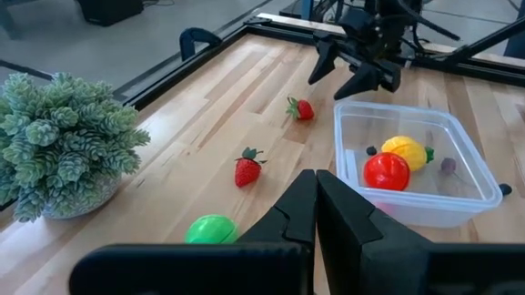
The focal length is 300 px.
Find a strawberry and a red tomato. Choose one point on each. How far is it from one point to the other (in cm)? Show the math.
Strawberry: pixel (247, 171), depth ≈ 36.5 cm
Red tomato: pixel (387, 171), depth ≈ 34.4 cm
Difference across the image ≈ 16.6 cm
Depth difference = 36.5 − 34.4 = 2.1 cm
Straight-line distance = √(difference across the image² + depth difference²) = √(16.6² + 2.1²) = 16.7 cm
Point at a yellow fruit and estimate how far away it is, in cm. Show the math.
Pixel: (401, 145)
Opposite edges: (390, 139), (426, 162)
Size in the image = √((426 − 390)² + (162 − 139)²) = 43 px
Physical size ≈ 5.5 cm
Distance from the camera = focal length × physical size ÷ size in the image = 300 × 5.5 ÷ 43 = 38.4 cm
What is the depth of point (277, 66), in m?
0.645
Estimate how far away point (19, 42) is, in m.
2.653
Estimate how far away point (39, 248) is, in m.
0.288
